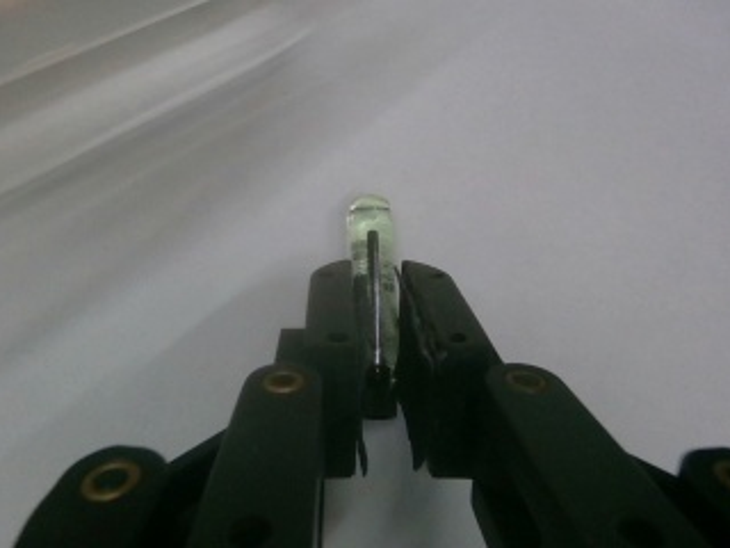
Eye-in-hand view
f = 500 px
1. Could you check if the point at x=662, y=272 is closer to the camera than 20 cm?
yes
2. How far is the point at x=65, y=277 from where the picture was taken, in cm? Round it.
10 cm
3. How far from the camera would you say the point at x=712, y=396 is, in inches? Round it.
5 in
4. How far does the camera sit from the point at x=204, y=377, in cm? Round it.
10 cm
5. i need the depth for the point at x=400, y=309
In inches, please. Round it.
4 in
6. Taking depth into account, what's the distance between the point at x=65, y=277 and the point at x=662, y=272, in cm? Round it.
15 cm
